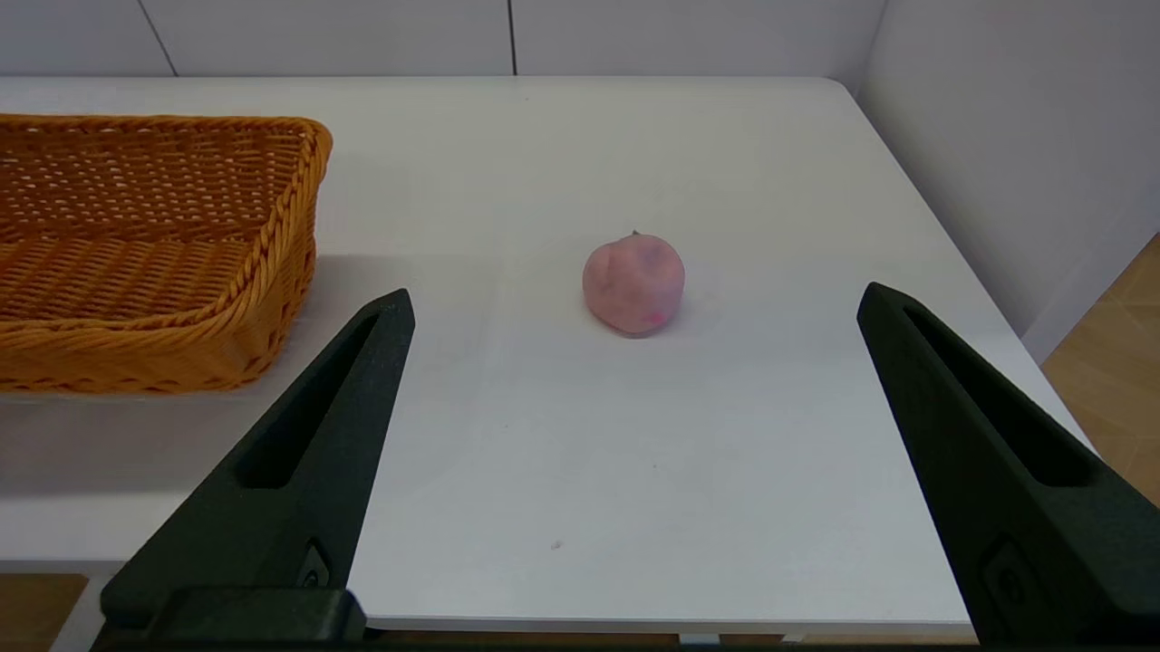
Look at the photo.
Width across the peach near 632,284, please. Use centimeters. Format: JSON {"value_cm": 6.6}
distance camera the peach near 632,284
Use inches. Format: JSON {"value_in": 14.4}
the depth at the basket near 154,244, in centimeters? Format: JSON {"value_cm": 44.8}
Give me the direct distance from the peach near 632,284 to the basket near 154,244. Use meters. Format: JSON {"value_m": 0.372}
